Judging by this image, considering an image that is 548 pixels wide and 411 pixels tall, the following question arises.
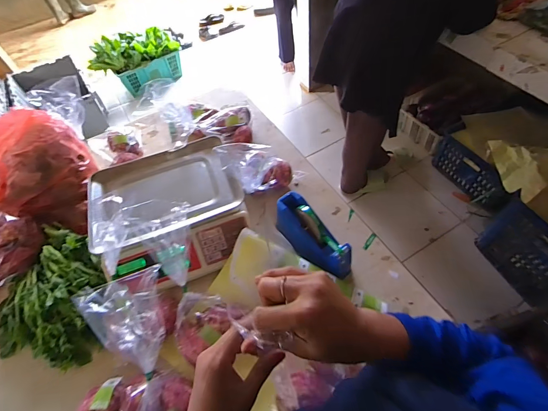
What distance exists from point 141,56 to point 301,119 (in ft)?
3.804

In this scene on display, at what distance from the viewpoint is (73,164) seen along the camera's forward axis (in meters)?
0.801

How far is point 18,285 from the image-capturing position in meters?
0.701

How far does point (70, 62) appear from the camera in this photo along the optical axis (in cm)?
210.3

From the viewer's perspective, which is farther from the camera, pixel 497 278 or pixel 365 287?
pixel 497 278

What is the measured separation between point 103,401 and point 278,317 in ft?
1.478

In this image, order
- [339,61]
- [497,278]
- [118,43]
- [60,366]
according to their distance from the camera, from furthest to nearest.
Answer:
[118,43], [497,278], [339,61], [60,366]

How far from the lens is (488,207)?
1608mm

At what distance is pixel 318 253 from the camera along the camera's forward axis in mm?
665

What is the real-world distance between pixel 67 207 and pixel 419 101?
1925mm

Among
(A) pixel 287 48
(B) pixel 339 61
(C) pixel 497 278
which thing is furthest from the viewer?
(A) pixel 287 48

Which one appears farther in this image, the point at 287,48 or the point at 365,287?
the point at 287,48

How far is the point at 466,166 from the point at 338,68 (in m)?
0.960

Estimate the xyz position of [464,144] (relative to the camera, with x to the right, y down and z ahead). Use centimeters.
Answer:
(93.1, -29.5, 151.4)

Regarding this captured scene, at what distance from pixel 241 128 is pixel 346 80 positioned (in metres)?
0.423

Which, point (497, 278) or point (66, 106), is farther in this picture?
point (497, 278)

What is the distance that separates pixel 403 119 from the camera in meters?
1.820

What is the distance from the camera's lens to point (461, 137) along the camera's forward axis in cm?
153.1

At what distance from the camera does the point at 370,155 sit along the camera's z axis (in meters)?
1.428

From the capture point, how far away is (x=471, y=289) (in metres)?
1.506

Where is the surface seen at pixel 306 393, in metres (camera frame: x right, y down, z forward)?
(0.049, 0.277, 0.475)

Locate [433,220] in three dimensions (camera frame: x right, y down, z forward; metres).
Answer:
(0.831, 0.076, 1.627)

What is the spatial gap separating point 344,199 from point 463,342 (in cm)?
134.8
